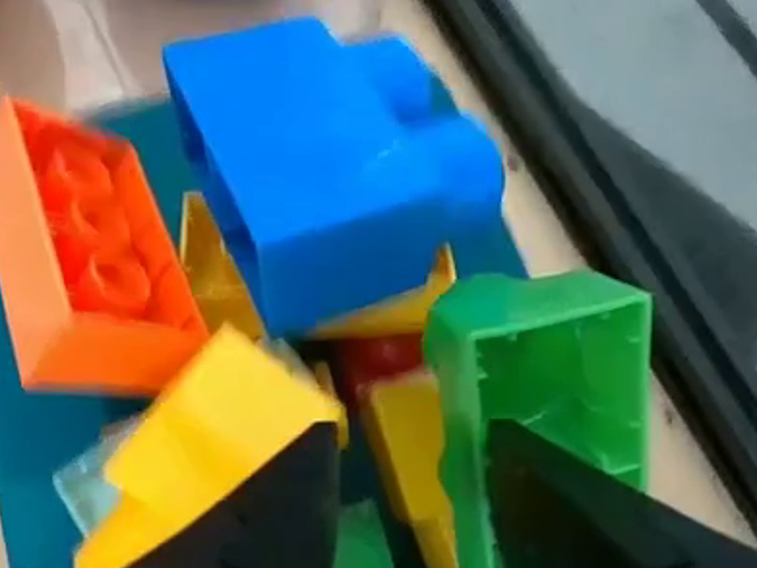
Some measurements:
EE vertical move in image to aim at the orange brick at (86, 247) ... Up
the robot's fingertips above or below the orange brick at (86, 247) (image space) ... Below
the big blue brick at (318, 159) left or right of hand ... Left
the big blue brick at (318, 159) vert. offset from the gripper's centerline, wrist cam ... Up by 46 mm
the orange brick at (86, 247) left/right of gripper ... Left
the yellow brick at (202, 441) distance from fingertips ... 39 mm
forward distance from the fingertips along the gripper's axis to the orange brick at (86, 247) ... 28 mm
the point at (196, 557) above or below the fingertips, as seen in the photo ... Below
